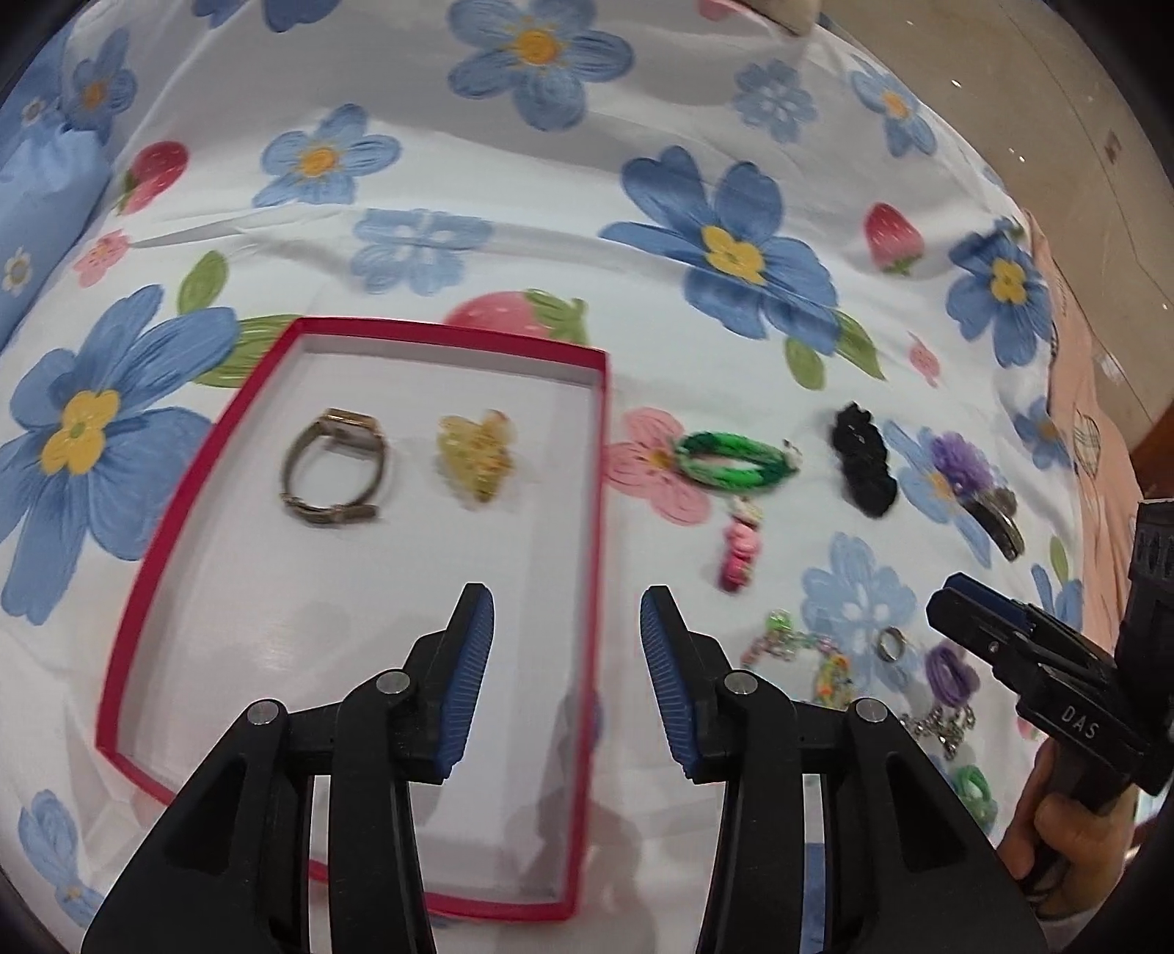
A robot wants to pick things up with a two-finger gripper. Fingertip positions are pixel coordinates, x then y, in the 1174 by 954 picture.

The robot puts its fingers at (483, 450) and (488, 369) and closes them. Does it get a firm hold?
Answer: No

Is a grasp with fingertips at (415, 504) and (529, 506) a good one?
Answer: No

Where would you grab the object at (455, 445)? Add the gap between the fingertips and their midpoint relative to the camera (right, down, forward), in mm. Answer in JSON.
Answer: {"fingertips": [[419, 462], [527, 464]], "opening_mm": 55, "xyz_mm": [-47, -11, 227]}

